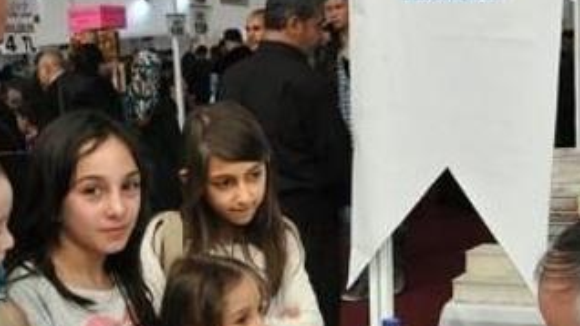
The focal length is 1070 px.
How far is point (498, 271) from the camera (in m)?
3.23
